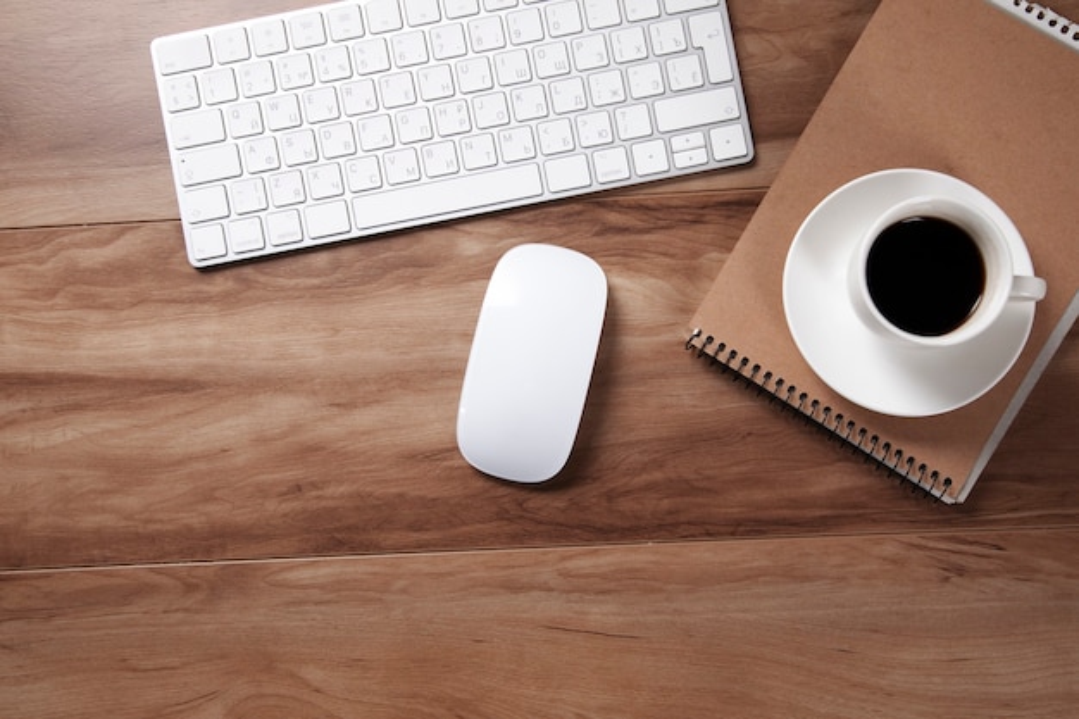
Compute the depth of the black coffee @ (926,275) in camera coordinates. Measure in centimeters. 63.4
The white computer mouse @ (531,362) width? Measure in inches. 2.3
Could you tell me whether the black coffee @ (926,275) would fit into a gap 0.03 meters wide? Nope.
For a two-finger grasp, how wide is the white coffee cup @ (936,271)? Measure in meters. 0.068
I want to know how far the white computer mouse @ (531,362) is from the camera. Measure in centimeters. 66.2
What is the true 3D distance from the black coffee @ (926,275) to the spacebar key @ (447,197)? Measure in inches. 9.0
